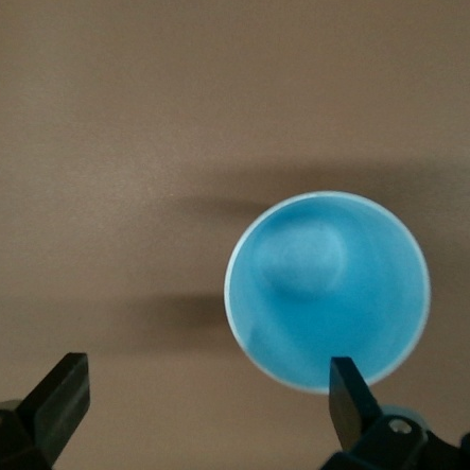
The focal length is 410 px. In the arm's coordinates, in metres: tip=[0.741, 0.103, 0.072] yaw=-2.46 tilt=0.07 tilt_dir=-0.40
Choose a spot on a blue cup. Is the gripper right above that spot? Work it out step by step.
Blue cup: pixel (326, 289)
Spot straight below the gripper: (222, 322)
Gap right in the picture: about 0.060 m
Gap up in the picture: about 0.020 m
Picture right, in the arm's axes = (cos(yaw), sin(yaw)) = (cos(-2.46), sin(-2.46)) = (-0.777, -0.630)
Picture up, in the arm's axes = (-sin(yaw), cos(yaw)) = (0.630, -0.777)
Move = gap right * picture right + gap up * picture up = 0.060 * (-0.777, -0.630) + 0.020 * (0.630, -0.777) = (-0.034, -0.053) m
Goal = tip + move = (0.741, 0.103) + (-0.034, -0.053) = (0.707, 0.050) m
Length of the move = sqrt((-0.034)^2 + (-0.053)^2) = 0.063 m
Lined up (within 0.02 m)? 0.063 >= 0.02, so no
